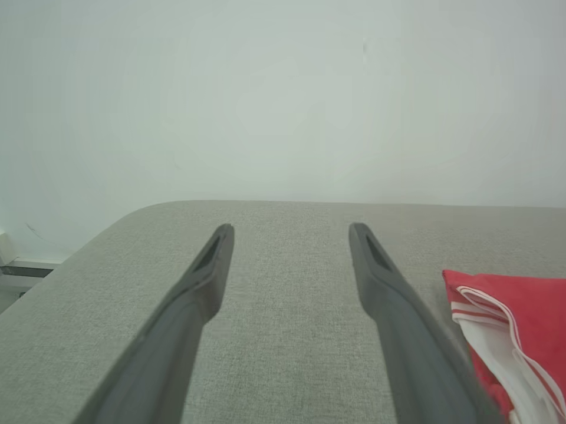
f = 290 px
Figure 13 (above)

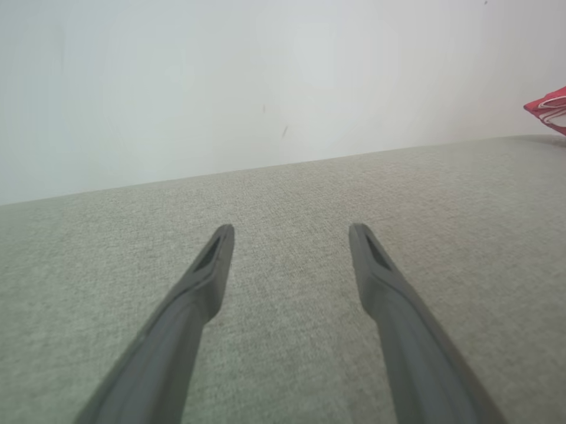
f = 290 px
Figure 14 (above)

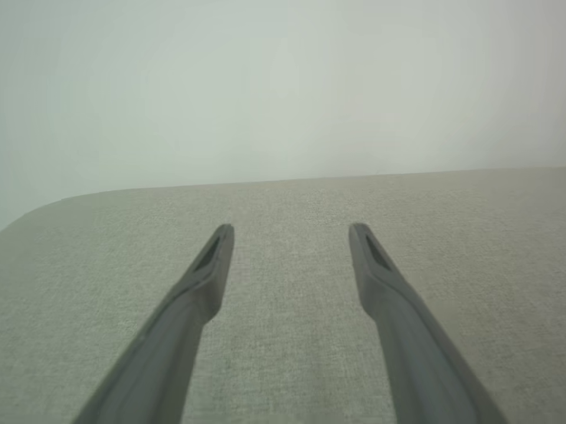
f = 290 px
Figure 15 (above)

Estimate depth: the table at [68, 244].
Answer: 11.9 inches
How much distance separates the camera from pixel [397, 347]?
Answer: 2.6 inches
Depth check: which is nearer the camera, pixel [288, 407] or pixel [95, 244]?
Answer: pixel [288, 407]
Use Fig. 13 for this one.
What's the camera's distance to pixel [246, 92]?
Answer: 23.7 inches
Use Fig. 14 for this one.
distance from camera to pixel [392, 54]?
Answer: 19.4 inches
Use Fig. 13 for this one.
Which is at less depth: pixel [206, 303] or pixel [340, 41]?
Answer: pixel [206, 303]
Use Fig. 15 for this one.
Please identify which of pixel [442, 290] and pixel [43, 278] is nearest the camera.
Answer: pixel [442, 290]
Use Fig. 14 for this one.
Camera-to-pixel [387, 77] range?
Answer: 20.0 inches
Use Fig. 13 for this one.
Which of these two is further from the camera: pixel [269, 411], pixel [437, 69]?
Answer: pixel [437, 69]
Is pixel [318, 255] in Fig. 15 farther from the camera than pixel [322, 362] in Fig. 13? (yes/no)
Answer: yes
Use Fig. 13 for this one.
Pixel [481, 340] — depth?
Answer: 8.3 inches
